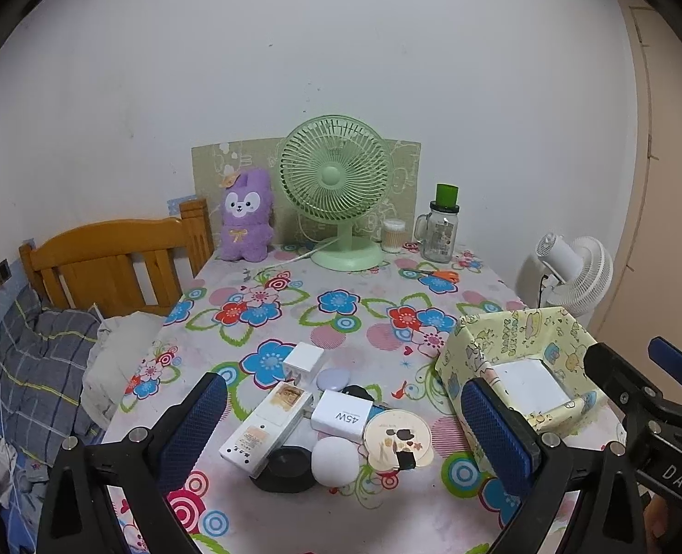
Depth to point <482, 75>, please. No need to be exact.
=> Close to 56 cm.
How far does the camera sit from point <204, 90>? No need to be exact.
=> Around 54 cm.
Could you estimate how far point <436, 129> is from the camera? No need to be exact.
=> That's 64 cm.
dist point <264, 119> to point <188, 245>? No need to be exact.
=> Around 38 cm, point to point.
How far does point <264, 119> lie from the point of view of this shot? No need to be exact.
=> Close to 60 cm.
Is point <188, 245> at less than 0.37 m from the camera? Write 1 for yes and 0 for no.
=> 0
